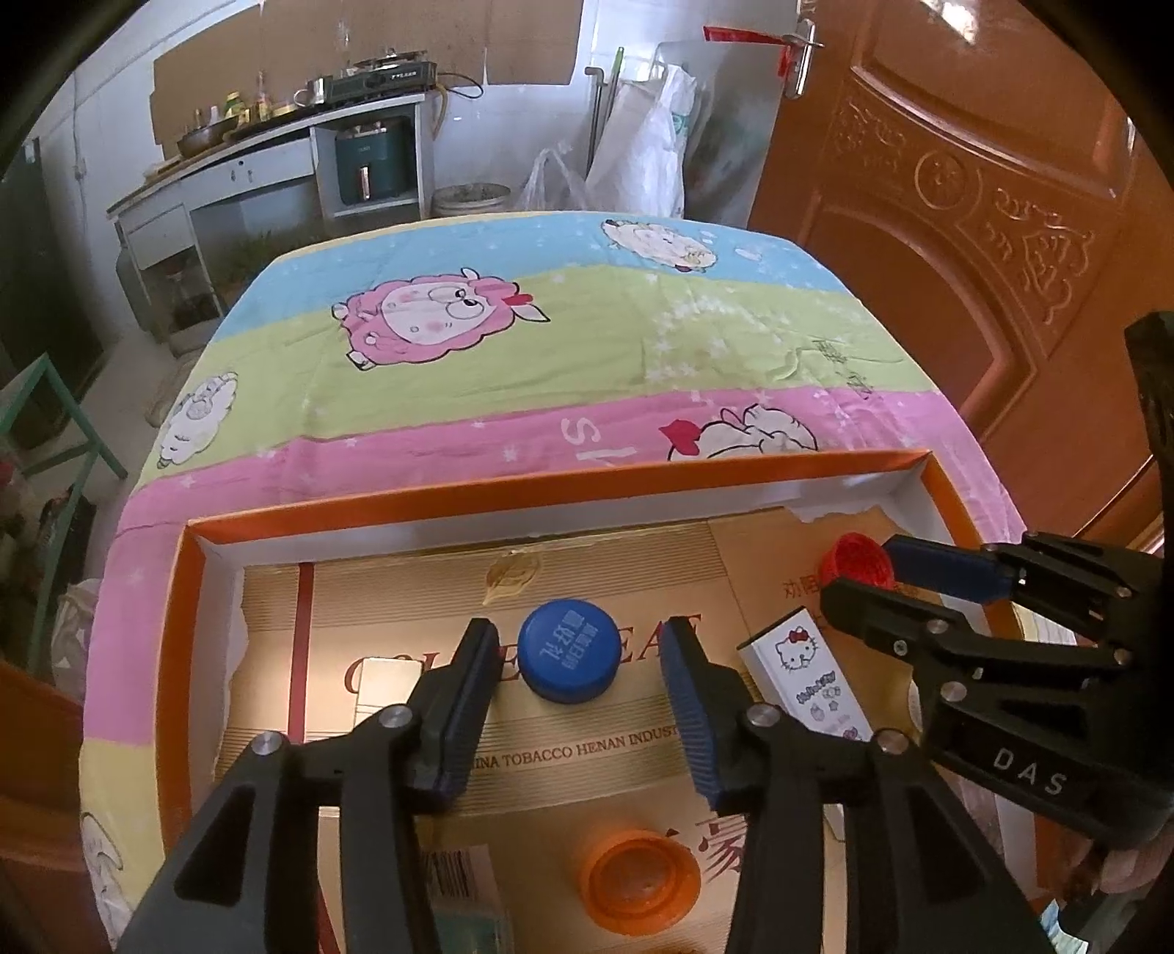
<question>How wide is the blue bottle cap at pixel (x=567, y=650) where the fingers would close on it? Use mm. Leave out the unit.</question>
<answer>29</answer>
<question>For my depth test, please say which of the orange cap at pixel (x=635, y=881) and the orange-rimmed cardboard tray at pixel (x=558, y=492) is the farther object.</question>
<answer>orange-rimmed cardboard tray</answer>
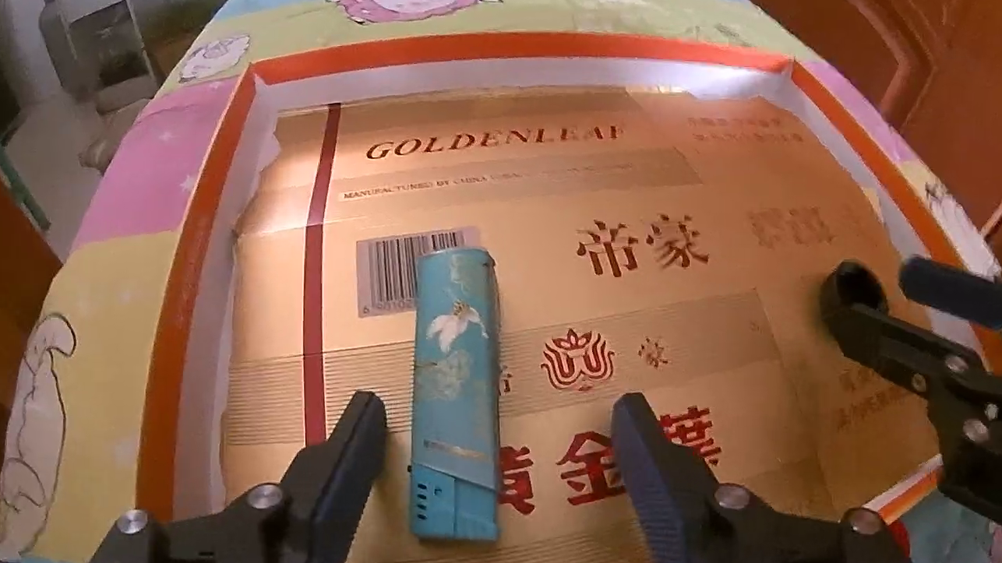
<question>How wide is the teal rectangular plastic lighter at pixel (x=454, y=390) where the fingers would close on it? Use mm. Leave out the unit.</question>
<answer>22</answer>
